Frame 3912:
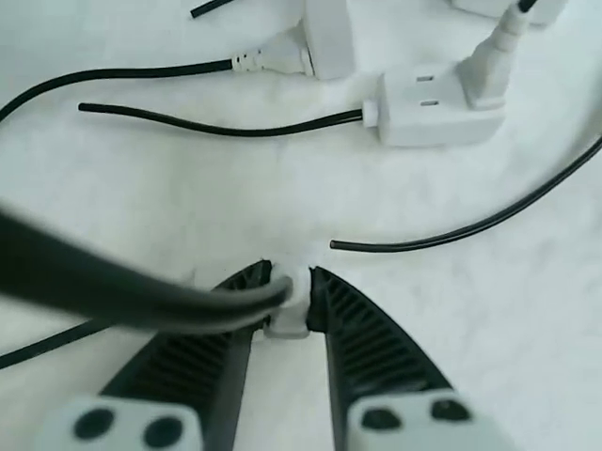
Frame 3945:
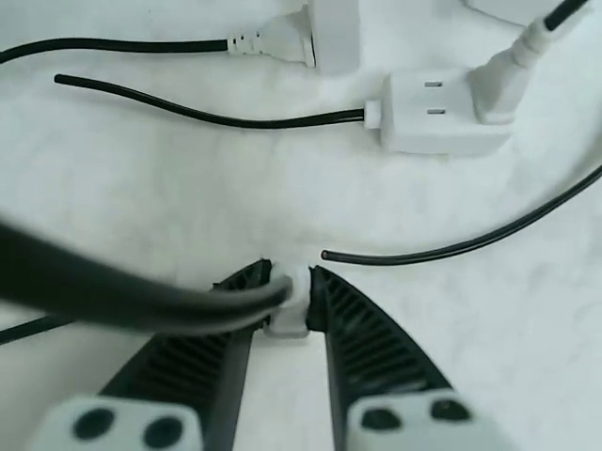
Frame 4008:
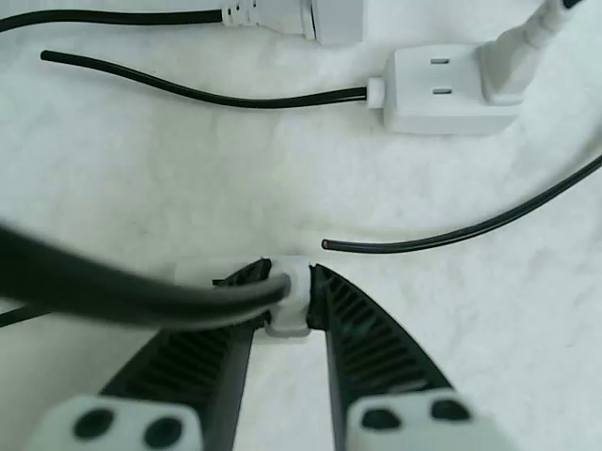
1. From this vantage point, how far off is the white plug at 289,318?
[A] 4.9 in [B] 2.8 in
A
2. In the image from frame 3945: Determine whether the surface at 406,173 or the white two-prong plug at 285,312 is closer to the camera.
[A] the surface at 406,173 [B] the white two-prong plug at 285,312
B
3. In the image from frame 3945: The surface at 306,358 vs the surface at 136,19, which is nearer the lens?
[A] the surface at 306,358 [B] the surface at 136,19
A
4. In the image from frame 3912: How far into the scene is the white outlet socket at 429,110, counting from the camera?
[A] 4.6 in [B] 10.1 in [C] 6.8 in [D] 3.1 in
C
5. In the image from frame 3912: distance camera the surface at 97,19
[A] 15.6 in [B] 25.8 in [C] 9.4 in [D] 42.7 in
C
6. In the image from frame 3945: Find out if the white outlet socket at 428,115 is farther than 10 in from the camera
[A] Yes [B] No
B
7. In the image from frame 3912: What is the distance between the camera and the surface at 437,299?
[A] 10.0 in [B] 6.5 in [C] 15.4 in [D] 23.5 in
B
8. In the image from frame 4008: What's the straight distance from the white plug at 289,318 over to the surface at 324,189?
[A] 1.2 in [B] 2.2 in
B
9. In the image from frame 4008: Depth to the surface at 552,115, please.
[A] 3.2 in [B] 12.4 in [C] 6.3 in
C
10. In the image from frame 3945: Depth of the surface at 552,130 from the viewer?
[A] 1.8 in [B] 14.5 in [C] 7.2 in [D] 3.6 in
C
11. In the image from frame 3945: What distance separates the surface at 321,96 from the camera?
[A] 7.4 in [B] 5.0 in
A
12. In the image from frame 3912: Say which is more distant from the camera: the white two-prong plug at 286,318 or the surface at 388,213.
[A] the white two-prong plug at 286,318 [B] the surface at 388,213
B
